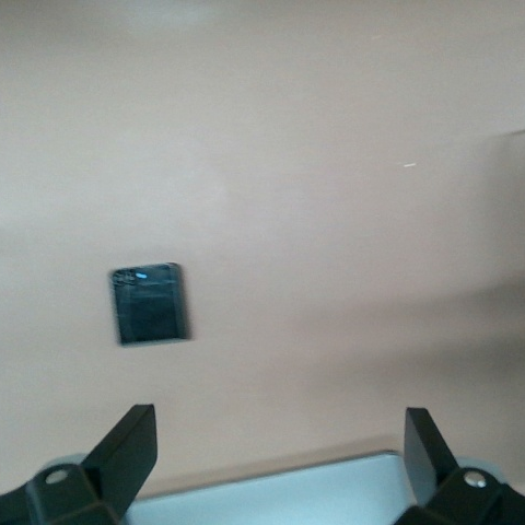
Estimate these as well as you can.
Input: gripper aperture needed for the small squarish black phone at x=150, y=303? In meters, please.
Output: 0.078 m
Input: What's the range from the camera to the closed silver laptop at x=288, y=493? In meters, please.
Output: I'd estimate 0.452 m.
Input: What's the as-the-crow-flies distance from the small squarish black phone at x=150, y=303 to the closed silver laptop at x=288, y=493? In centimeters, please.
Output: It comes to 25.3 cm.
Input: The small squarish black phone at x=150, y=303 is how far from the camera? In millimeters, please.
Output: 452 mm from the camera.
